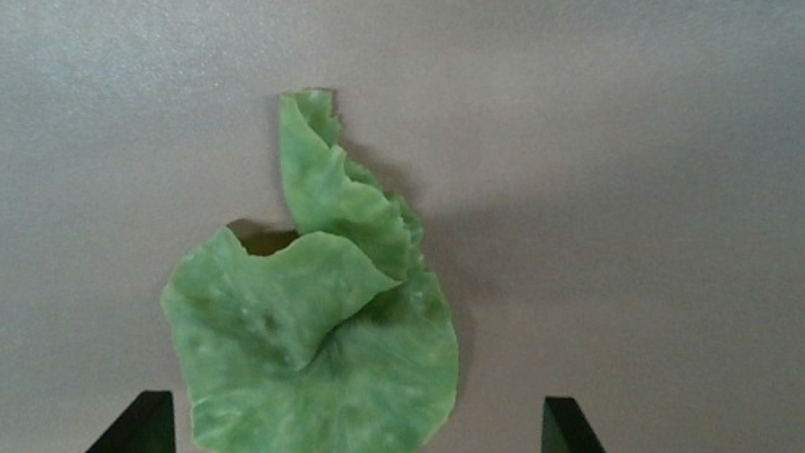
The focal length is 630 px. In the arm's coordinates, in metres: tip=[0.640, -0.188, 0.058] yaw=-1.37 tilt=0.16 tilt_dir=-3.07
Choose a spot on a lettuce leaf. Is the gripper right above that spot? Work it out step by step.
Lettuce leaf: pixel (315, 342)
Spot straight below the gripper: (371, 331)
Error right in the picture ≈ -0.020 m
Error up in the picture ≈ -0.003 m
Picture right, in the arm's axes = (cos(yaw), sin(yaw)) = (cos(-1.37), sin(-1.37)) = (0.199, -0.980)
Picture up, in the arm's axes = (-sin(yaw), cos(yaw)) = (0.980, 0.199)
Move = error right × picture right + error up × picture up = -0.020 × (0.199, -0.980) + (-0.003) × (0.980, 0.199) = (-0.007, 0.019) m
Target = tip + move = (0.640, -0.188) + (-0.007, 0.019) = (0.633, -0.169) m
Length of the move = √((-0.007)² + 0.019²) = 0.02025 m
Lined up (within 0.02 m)? 0.02025 ≥ 0.02, so no
